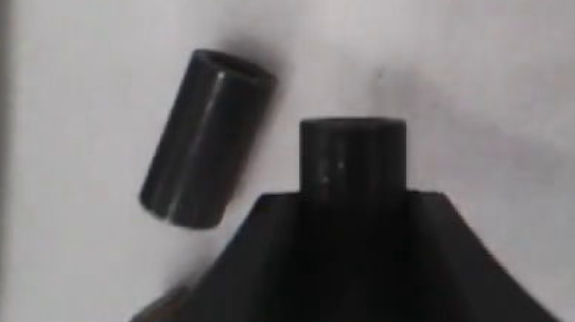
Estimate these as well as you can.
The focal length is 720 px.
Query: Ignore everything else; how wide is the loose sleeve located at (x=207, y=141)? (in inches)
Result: 0.7in wide.
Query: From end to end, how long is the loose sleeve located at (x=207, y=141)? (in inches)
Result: Roughly 1.3in at its longest.
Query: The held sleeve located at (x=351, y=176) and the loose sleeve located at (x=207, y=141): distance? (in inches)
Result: The distance is about 1.4in.
